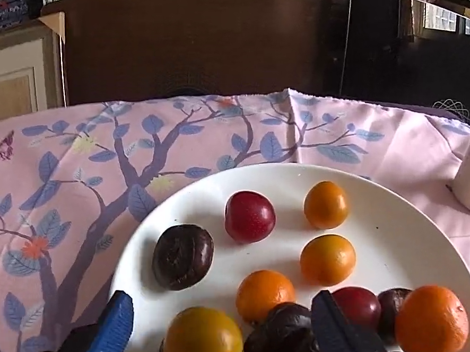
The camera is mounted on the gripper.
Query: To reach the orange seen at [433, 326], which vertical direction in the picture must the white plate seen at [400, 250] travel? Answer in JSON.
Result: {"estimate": "down"}
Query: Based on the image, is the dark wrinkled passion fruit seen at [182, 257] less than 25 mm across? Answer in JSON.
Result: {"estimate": false}
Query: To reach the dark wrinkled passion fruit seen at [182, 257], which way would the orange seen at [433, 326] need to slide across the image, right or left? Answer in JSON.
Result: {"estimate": "left"}
